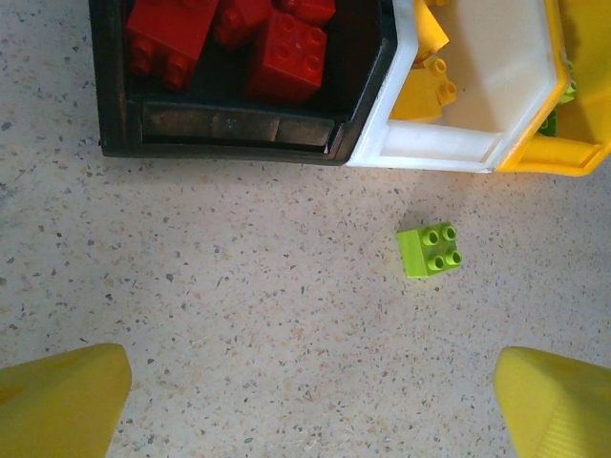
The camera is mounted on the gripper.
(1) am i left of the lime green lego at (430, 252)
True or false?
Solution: True
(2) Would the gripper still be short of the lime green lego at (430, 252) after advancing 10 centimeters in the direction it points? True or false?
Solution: True
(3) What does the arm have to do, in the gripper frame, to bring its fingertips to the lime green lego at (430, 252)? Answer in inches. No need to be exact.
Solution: 3 inches to the right, then 2 inches down, then 5 inches forward
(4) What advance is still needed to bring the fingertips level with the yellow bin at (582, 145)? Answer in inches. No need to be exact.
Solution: 9 inches
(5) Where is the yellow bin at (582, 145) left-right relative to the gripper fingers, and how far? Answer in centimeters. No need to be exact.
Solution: 21 centimeters to the right
